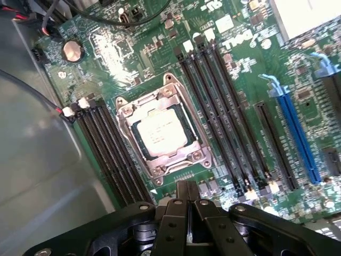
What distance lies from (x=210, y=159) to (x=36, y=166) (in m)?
0.159

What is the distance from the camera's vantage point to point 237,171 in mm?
212

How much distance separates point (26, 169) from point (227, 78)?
0.619 ft

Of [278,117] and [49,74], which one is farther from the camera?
[49,74]

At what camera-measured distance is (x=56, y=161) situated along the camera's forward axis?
0.197 metres

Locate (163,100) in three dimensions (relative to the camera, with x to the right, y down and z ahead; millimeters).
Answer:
(-7, -29, 207)

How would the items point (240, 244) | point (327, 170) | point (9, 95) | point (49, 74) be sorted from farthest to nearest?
point (49, 74) → point (327, 170) → point (9, 95) → point (240, 244)

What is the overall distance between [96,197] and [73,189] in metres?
0.037

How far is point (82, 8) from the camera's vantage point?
0.226m

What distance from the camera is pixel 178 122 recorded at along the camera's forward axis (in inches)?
8.23

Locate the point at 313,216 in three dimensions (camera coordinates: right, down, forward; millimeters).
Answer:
(147, 88, 212)

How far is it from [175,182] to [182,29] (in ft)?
0.509

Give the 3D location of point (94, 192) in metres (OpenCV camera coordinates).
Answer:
(-0.084, 0.069, 0.234)

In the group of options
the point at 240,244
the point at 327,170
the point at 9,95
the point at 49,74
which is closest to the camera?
the point at 240,244

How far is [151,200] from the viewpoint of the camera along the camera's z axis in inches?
9.28

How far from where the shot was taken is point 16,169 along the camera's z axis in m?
0.157

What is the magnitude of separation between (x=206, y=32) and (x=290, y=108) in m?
0.101

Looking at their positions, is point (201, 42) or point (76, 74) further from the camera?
point (76, 74)

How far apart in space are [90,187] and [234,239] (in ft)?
0.629

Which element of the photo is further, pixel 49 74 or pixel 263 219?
pixel 49 74

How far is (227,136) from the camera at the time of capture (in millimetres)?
207

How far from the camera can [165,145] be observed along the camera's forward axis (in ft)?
0.704

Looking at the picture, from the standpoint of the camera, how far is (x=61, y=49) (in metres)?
0.217
